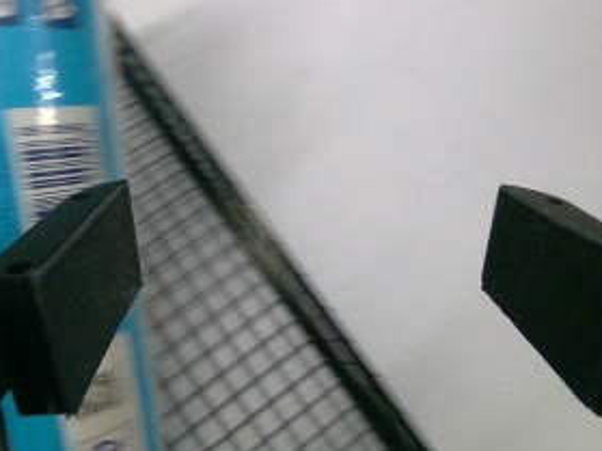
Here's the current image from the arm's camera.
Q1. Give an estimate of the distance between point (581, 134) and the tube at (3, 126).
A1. approximately 11.5 inches

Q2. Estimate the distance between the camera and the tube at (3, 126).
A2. approximately 5.1 inches

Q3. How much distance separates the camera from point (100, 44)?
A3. approximately 5.8 inches

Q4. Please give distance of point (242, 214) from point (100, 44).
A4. approximately 4.8 inches

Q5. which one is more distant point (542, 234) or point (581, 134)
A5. point (581, 134)

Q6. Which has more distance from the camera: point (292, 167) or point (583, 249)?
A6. point (292, 167)

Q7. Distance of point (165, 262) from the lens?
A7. approximately 9.7 inches

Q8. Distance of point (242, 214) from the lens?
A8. approximately 9.9 inches

